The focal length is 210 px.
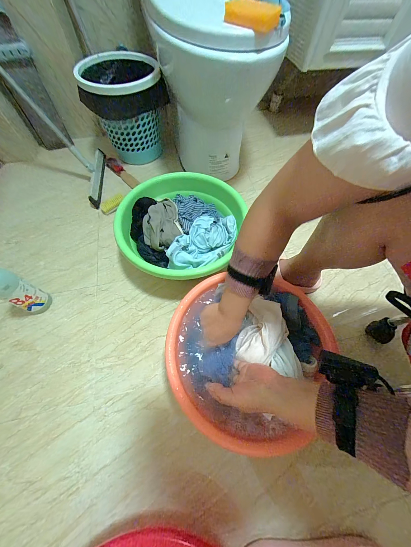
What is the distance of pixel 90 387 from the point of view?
483 millimetres

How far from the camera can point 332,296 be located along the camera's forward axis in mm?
612

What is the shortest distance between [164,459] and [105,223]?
0.672 metres

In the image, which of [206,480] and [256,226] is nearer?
[256,226]

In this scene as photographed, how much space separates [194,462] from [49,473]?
0.288 m

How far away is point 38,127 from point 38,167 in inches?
6.22

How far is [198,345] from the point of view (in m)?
0.440

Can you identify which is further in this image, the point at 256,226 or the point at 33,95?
the point at 33,95

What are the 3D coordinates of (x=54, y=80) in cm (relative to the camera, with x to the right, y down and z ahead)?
(-54.0, -69.4, 74.0)

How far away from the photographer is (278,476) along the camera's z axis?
425mm

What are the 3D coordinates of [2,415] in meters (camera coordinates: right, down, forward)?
(-0.447, 0.313, 0.456)

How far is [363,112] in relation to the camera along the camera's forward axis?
0.166 metres

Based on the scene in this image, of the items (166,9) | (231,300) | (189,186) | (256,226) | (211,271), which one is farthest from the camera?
(166,9)

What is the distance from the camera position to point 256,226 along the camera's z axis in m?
0.336

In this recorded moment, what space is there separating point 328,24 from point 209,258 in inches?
29.35

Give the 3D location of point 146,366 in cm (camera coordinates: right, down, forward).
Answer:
(-14.6, 23.0, 51.1)

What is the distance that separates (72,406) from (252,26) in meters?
0.886

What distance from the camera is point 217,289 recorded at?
50.0 centimetres

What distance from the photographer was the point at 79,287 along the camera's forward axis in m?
0.602

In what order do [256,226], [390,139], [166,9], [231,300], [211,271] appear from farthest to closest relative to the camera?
[166,9], [211,271], [231,300], [256,226], [390,139]

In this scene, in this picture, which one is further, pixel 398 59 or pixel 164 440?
pixel 164 440

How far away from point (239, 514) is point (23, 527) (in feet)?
1.294

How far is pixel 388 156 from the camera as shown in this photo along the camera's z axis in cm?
15.7
